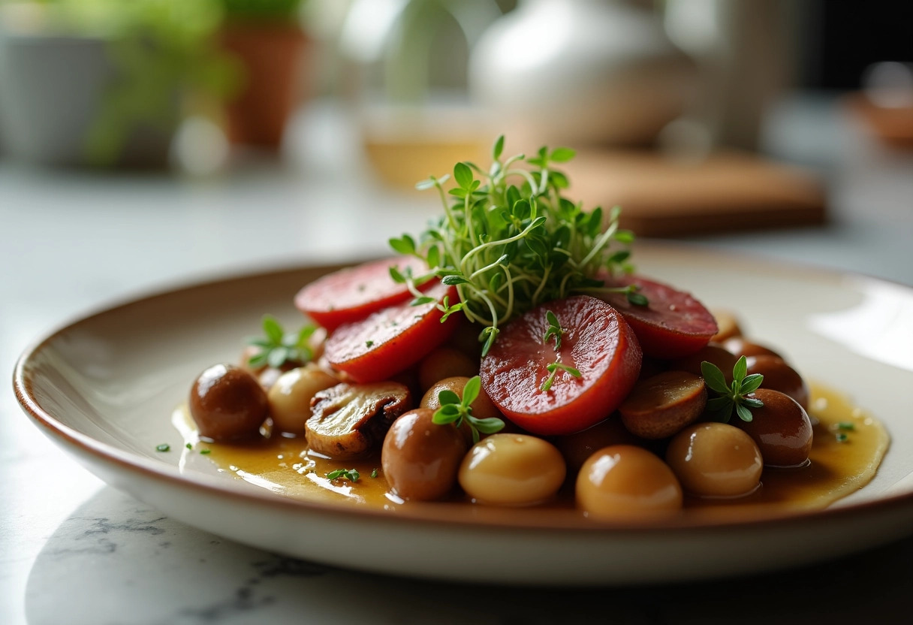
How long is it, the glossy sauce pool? 19.8 cm
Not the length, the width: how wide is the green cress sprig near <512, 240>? 7.3 cm
